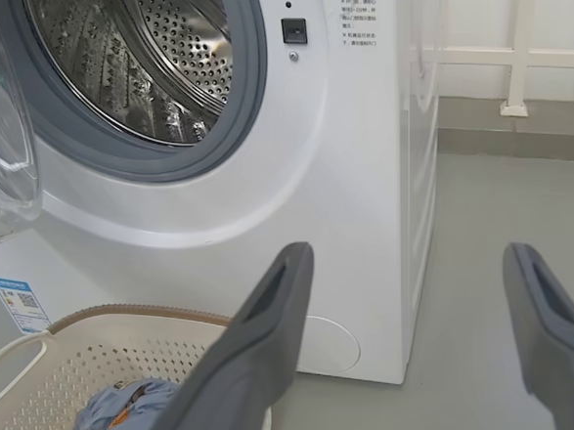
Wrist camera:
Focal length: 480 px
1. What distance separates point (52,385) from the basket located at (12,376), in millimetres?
46 mm
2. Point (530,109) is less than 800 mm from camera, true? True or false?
False
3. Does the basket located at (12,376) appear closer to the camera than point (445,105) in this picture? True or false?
True
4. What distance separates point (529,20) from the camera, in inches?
38.2 in
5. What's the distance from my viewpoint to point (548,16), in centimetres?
98.6 cm
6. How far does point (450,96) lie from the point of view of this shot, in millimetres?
1200 mm
